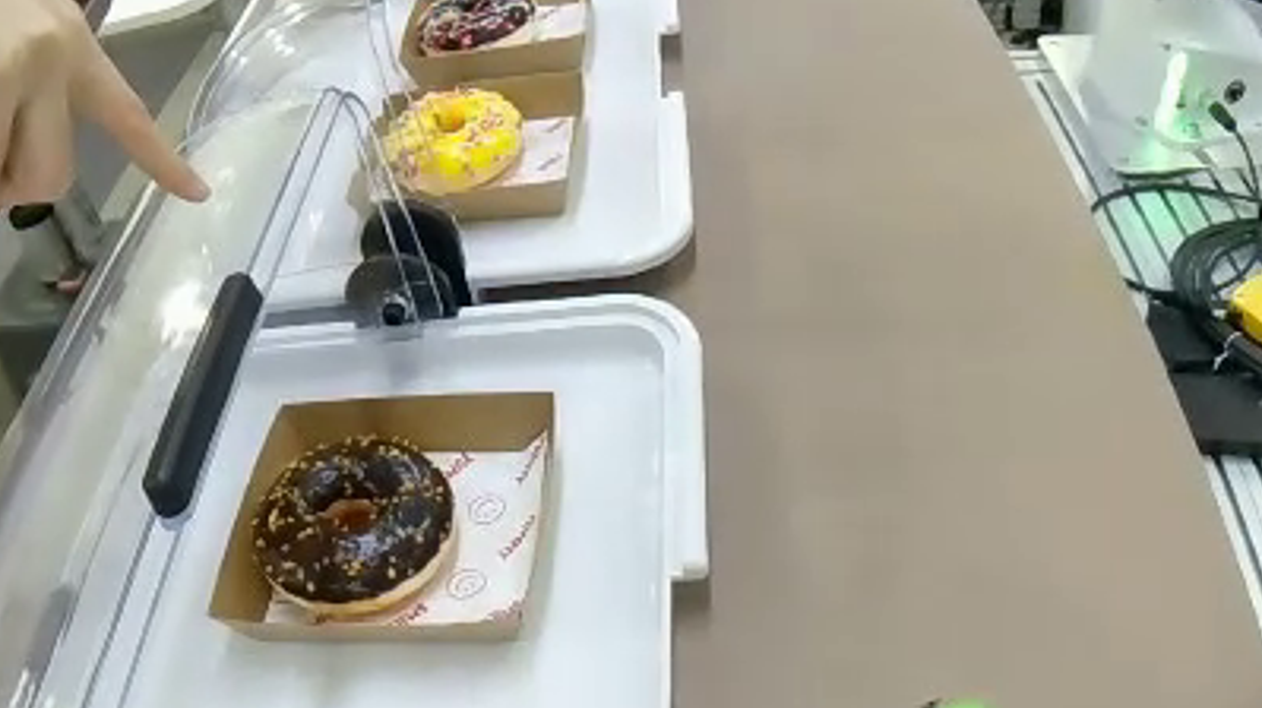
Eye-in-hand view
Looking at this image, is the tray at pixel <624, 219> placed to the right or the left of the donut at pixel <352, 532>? right
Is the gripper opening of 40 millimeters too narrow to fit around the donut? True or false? true
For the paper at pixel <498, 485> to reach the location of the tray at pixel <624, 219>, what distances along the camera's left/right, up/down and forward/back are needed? right by 74 millimeters; up by 148 millimeters; forward by 119 millimeters
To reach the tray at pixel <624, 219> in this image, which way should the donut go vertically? up
